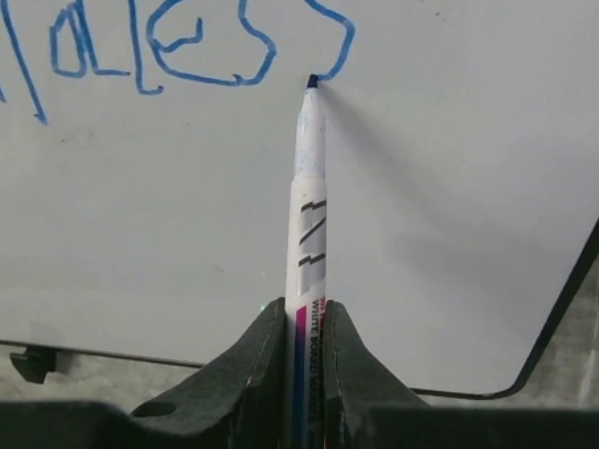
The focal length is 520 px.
Between the point at column 54, row 391 and the point at column 50, row 227, the lens is nearest to the point at column 50, row 227.
Between the point at column 24, row 155 and the point at column 484, row 32, the lens is nearest to the point at column 484, row 32.
Between the point at column 45, row 178 and the point at column 109, row 73, the lens is nearest to the point at column 109, row 73.
Going straight from the point at column 54, row 391 to the point at column 161, row 104 covers 29 centimetres.
The camera sees the point at column 161, row 104 at a depth of 17 centimetres.
